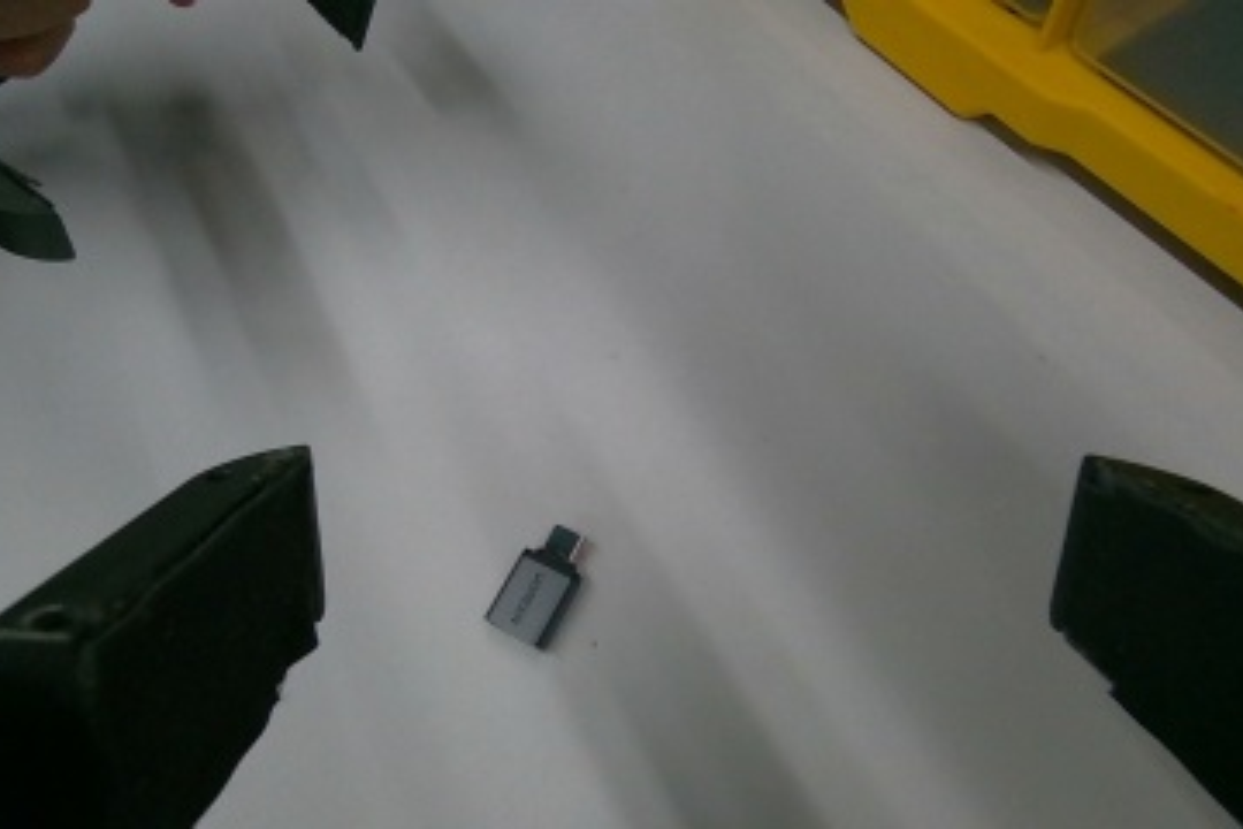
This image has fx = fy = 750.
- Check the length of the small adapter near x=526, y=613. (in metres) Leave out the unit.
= 0.026
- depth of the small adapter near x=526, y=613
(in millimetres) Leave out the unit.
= 163
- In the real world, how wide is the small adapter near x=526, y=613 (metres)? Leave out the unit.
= 0.014
